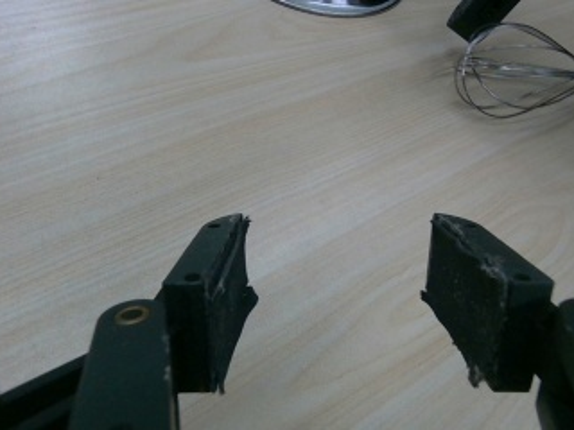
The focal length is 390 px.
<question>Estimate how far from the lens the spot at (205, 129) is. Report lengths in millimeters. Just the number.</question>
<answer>198</answer>
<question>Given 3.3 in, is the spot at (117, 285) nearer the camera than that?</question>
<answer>No</answer>
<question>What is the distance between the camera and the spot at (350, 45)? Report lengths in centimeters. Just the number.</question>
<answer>25.9</answer>
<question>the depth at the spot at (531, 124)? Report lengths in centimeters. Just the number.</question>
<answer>25.3</answer>
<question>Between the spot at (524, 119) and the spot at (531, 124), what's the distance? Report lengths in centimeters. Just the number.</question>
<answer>0.6</answer>
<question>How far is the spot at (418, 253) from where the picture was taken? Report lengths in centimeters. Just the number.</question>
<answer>18.3</answer>
